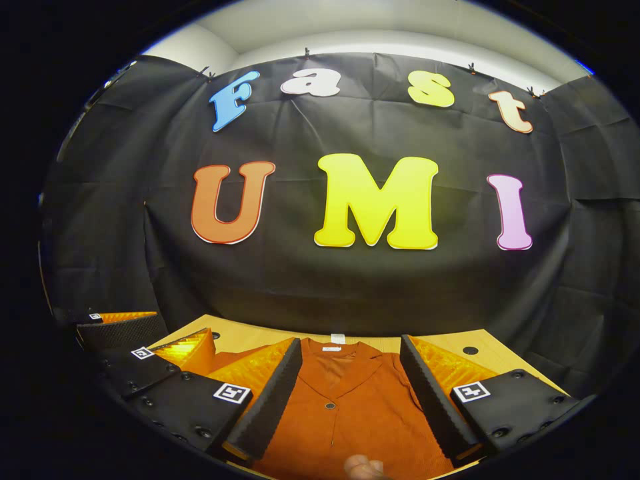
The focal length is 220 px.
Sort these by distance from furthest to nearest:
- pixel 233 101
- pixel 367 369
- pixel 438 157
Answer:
pixel 233 101
pixel 438 157
pixel 367 369

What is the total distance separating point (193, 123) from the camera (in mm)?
669

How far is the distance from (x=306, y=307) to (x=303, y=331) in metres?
0.130

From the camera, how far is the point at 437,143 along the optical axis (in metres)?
0.581

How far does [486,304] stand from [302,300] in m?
0.658

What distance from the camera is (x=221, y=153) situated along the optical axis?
649 mm

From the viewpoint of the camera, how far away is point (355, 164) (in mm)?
596

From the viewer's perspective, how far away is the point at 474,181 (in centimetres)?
56.0

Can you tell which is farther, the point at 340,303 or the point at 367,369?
the point at 340,303

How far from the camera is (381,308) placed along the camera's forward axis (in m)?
0.624

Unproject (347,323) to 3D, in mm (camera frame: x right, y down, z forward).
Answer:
(85, 312, 659)

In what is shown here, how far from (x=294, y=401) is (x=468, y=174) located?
88.2cm

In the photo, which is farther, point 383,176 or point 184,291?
point 184,291

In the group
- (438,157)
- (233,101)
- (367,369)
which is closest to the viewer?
(367,369)

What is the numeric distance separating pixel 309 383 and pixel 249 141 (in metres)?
0.828

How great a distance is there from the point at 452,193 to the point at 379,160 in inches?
10.21

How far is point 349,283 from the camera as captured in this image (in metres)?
0.611

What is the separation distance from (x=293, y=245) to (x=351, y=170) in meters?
0.301

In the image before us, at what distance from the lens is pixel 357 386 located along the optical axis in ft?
1.224

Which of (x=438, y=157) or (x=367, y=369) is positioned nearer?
(x=367, y=369)

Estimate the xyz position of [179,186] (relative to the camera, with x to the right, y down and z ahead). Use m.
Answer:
(-0.540, -0.227, 0.658)

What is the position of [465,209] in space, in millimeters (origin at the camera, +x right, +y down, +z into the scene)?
(453, -114, 560)

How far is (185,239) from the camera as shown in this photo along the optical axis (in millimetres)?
656
